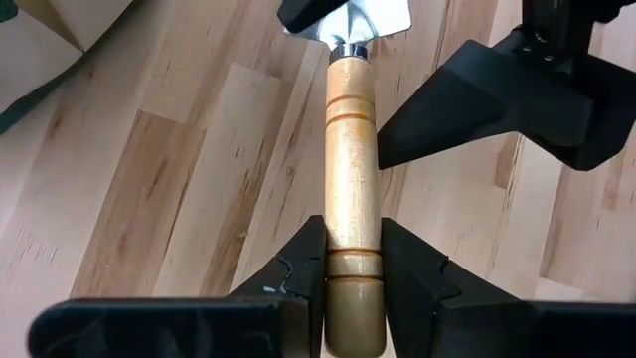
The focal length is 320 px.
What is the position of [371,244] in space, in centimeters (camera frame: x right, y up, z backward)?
(1.4, -1.7, -8.7)

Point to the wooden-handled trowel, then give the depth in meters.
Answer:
(352, 149), 0.097 meters

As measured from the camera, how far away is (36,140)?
0.624 feet

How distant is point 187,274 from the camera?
0.660 ft

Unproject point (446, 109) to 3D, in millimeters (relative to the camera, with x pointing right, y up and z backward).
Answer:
(47, 27, -119)

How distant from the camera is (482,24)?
0.25 metres

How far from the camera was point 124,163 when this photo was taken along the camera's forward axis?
198 millimetres

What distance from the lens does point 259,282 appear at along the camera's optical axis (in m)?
0.06

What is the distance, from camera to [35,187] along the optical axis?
0.620ft

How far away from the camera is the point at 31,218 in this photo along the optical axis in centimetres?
18.8

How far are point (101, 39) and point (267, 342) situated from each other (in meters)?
0.24

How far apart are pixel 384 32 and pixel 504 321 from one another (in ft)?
0.34

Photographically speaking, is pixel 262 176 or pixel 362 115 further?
pixel 262 176

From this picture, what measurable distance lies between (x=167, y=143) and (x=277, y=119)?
0.236 ft

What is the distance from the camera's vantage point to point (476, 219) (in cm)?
23.9

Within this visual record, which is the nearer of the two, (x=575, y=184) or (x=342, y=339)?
(x=342, y=339)

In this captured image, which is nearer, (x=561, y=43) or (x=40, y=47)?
(x=561, y=43)

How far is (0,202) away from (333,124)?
0.21 m
